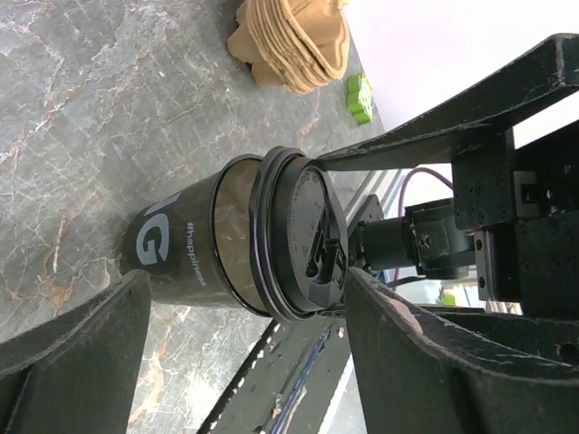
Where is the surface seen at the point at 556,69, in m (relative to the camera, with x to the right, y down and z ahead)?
(0.093, -0.052, 0.159)

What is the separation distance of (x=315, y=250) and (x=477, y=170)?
0.092 m

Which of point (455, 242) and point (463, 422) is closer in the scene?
point (463, 422)

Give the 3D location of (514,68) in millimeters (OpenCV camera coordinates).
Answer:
(87, -58, 175)

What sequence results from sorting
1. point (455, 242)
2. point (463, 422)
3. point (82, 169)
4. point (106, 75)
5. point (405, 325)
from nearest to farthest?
point (463, 422), point (405, 325), point (82, 169), point (106, 75), point (455, 242)

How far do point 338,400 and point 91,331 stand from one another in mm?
406

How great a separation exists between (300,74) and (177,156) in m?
0.141

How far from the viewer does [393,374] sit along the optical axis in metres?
0.099

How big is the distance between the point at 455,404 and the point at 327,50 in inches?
15.42

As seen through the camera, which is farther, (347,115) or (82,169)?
(347,115)

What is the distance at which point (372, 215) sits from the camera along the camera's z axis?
1.991 ft

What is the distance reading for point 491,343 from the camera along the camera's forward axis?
0.089 meters

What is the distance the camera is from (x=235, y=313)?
0.342 meters

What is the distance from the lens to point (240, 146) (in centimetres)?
38.9

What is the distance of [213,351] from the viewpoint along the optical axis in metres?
0.313

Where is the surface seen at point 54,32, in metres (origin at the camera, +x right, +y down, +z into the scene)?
(-0.142, -0.112, 0.247)

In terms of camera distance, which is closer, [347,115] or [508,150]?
[508,150]

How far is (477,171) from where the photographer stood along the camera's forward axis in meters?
0.227

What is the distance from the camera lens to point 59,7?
253 millimetres

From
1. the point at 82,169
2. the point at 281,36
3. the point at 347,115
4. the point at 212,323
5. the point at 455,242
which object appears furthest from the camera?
the point at 347,115

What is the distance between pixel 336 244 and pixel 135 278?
0.444 ft

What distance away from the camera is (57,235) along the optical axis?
0.741ft

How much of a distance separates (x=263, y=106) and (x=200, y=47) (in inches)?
3.63
